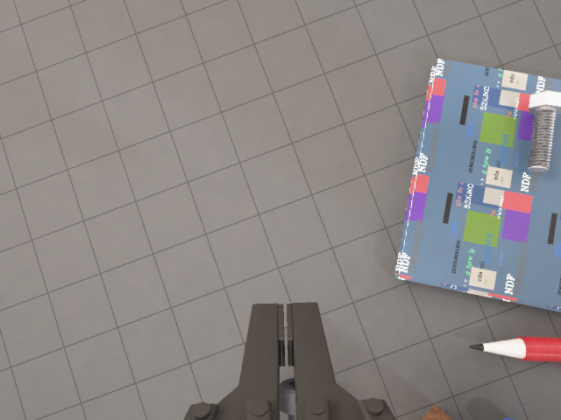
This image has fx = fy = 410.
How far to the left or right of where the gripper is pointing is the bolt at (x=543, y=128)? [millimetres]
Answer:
right by 138
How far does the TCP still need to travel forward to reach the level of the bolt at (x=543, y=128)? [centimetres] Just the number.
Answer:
9.0
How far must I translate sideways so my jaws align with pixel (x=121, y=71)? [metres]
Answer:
left by 0.099
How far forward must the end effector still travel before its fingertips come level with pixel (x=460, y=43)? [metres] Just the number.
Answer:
0.141
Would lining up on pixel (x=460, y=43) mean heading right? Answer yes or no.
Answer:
Yes.
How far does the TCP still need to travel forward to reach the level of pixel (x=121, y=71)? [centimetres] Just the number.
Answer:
14.3
